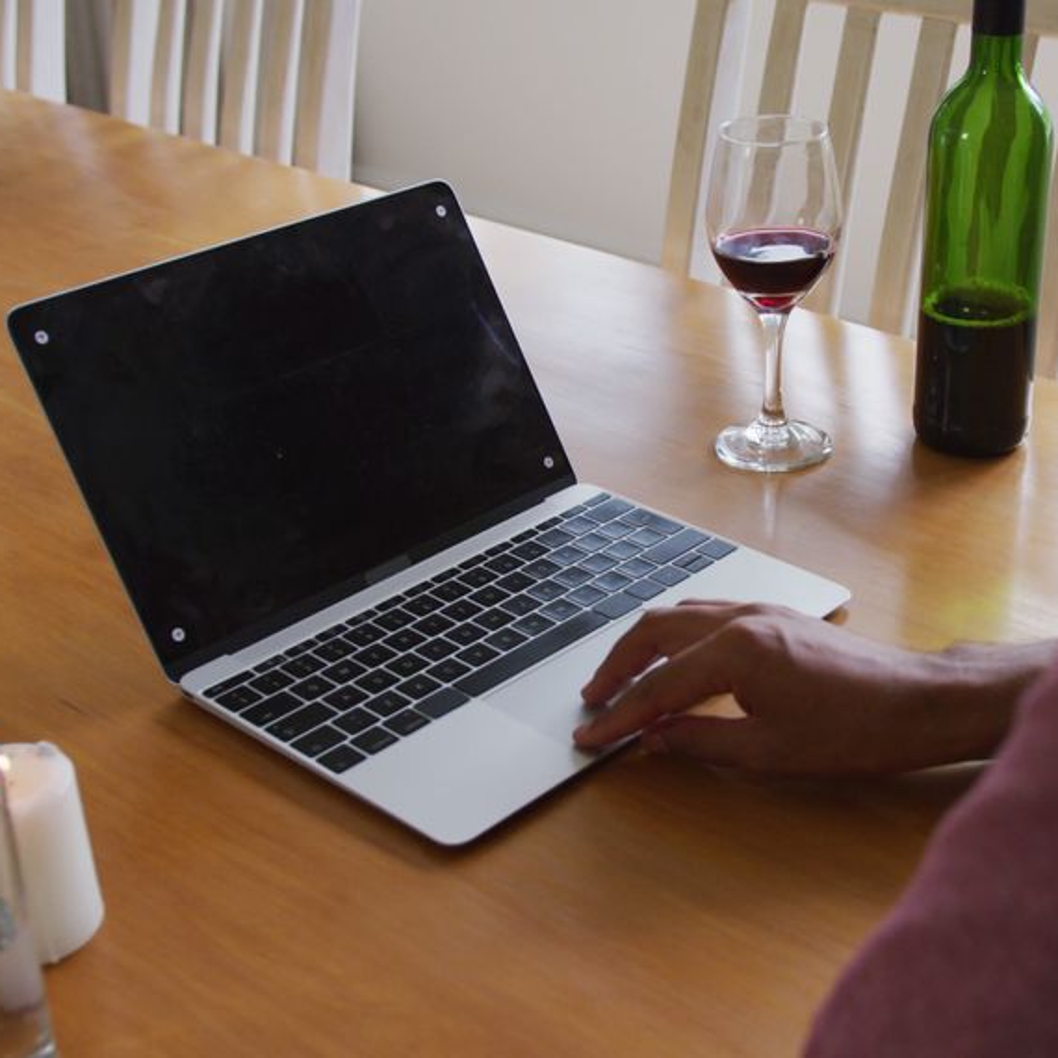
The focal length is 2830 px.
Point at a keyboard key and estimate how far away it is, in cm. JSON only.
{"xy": [531, 654], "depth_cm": 137.5}
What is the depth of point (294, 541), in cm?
139.9
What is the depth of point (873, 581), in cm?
147.4
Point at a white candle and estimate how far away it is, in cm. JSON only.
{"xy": [51, 849], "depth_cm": 118.3}
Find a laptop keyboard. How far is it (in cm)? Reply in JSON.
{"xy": [464, 630], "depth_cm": 139.4}
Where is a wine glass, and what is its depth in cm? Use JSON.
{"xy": [771, 262], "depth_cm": 155.2}
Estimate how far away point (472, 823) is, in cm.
126.1
